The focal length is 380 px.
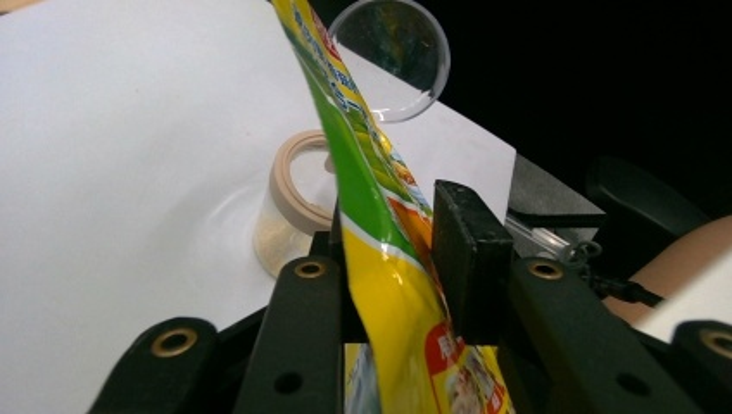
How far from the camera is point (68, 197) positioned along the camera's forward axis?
26.3 centimetres

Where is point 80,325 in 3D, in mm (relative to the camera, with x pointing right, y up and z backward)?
(-173, -72, -225)

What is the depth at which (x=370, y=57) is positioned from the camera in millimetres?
240

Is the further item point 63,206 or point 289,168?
point 63,206

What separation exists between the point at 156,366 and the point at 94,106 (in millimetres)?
338

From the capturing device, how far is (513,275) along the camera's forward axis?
7.5 centimetres

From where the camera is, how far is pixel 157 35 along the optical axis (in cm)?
38.0

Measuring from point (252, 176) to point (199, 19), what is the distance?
21.9cm

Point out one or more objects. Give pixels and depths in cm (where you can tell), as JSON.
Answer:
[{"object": "pouch", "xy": [380, 259]}, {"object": "jar", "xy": [297, 199], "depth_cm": 21.8}]

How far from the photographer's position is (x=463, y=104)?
1.272 meters

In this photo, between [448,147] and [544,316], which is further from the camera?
[448,147]

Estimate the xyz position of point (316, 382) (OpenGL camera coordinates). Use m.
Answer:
(-0.007, -0.024, -0.051)

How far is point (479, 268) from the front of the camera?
76 mm

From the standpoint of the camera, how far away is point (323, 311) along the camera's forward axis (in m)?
0.065

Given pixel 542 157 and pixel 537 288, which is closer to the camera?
pixel 537 288

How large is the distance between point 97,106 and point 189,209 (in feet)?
0.405

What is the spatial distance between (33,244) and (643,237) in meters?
0.511

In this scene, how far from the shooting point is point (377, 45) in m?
0.234
